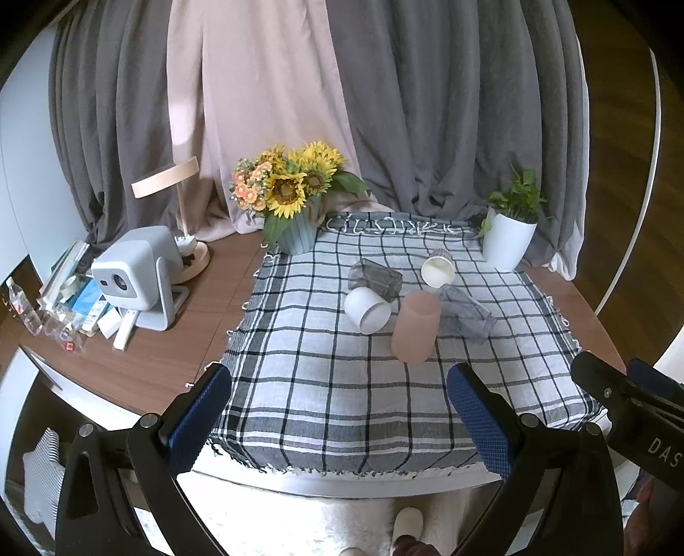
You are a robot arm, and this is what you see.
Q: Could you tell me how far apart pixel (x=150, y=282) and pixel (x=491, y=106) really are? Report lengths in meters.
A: roughly 0.889 meters
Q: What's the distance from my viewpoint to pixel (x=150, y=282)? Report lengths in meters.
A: roughly 0.399 meters
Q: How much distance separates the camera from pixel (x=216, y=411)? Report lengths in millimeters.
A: roughly 88 millimeters
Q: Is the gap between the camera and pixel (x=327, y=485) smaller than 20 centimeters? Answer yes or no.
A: no
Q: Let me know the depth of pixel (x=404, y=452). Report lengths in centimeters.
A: roughly 29.5 centimeters
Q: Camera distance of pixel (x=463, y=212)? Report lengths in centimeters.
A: roughly 70.3 centimeters
